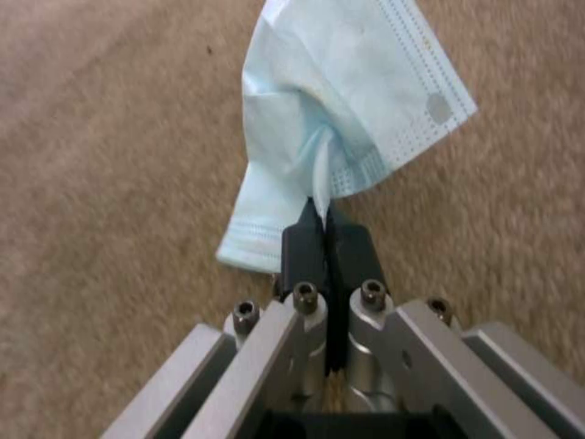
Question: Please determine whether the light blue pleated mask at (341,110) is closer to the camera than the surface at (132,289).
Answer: Yes.

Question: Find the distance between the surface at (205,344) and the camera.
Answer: 0.076 metres.

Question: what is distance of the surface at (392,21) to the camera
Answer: 0.119 metres.

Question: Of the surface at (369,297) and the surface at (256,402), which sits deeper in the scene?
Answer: The surface at (369,297).

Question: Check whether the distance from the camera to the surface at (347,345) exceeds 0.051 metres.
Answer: Yes.

